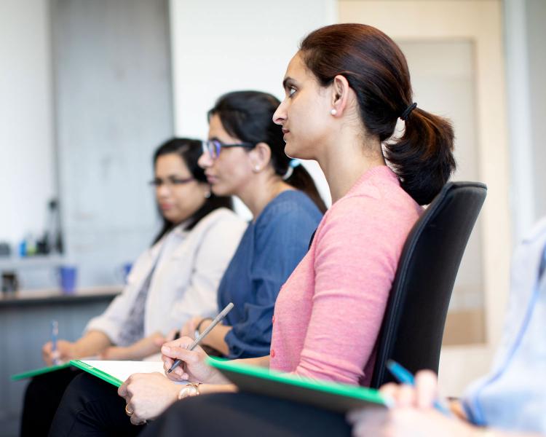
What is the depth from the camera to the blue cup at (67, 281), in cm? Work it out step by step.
Opposite edges: (67, 265), (67, 294)
Actual size across the view ≈ 14.2 cm
Size in pixels = 294 − 265 = 29 px
Focal length ≈ 720 px
Distance = focal length × actual size ÷ size in pixels = 720 × 14.2 ÷ 29 = 352.6 cm
